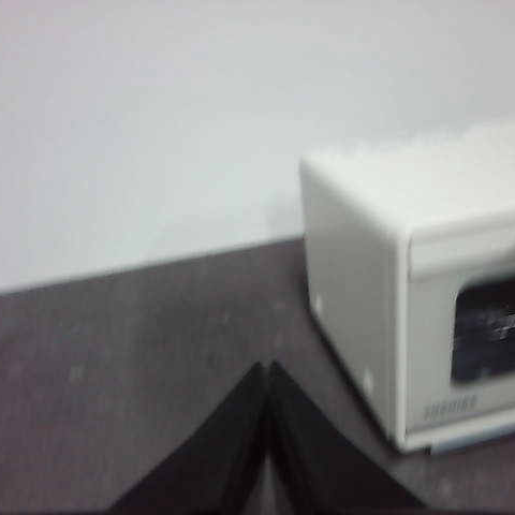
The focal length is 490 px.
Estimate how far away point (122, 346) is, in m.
0.566
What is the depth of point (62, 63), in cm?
61.3
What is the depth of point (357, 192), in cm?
33.6
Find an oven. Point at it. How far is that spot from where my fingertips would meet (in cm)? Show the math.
Where the fingertips would meet: at (271, 375), depth ~ 12.3 cm
Oven: at (356, 268), depth ~ 35.0 cm
Forward = object depth - fingertip depth = 35.0 - 12.3 = 22.7 cm
Right of the fingertips ~ 6.3 cm
Down from the fingertips ~ -2.2 cm
Straight-line distance = sqrt(forward**2 + right**2 + down**2) = sqrt(22.7**2 + 6.3**2 + (-2.2)**2) = 23.7 cm
